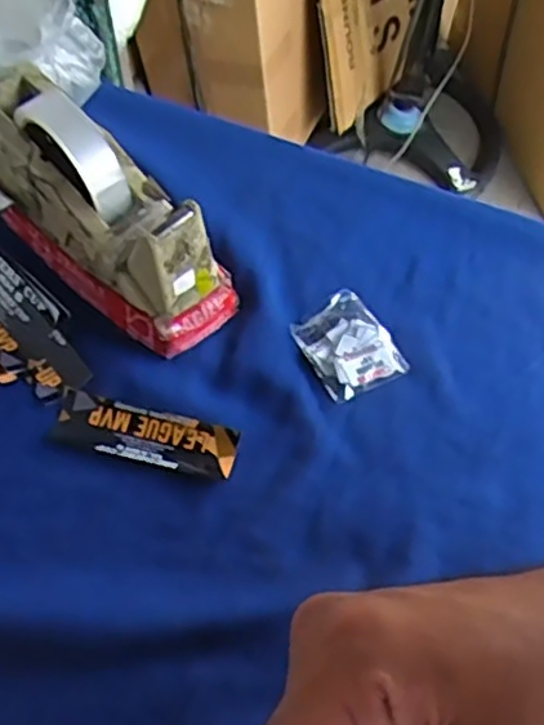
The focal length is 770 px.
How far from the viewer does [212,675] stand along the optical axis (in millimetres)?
433

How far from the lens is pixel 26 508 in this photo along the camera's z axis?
0.489 metres

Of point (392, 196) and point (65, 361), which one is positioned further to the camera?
point (392, 196)

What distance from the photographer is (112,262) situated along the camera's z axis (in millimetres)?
522

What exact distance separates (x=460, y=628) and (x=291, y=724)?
0.183 feet

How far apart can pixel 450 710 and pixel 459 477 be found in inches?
12.05

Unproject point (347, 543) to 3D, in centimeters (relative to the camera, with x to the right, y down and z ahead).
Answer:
(4.7, 11.4, 47.8)

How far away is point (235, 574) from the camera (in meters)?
0.465

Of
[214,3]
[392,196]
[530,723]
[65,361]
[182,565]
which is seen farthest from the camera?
[214,3]

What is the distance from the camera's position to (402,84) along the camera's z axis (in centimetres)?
155.4

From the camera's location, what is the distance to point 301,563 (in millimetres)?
470

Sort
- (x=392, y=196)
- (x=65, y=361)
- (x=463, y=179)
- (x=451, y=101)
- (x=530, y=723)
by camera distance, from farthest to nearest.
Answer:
(x=451, y=101) > (x=463, y=179) > (x=392, y=196) > (x=65, y=361) > (x=530, y=723)

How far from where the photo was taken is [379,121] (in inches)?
63.59

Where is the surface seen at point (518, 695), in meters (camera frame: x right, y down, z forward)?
(0.068, 0.092, 0.209)

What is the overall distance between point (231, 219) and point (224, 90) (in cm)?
89.8

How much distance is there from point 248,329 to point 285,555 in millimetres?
170

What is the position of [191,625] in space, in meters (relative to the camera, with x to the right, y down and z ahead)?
(-0.048, 0.155, 0.446)

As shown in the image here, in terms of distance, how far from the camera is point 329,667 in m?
0.209

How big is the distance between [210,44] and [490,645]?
1295mm

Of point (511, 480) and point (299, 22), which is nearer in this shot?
point (511, 480)

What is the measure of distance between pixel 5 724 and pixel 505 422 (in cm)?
36.6

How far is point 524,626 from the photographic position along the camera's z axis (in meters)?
0.222

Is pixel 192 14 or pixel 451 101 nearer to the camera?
pixel 192 14
